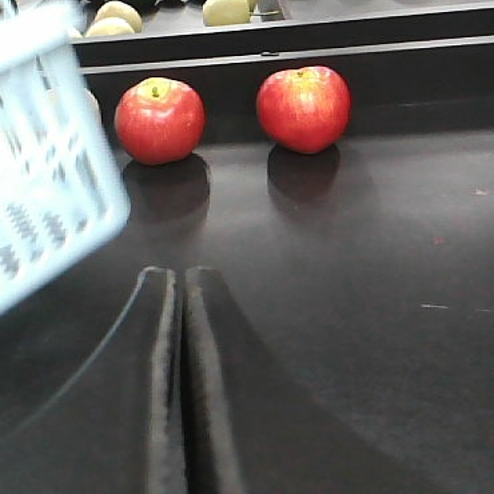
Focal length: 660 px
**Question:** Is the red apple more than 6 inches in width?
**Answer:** No.

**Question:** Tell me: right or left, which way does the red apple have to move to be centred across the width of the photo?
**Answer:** Right.

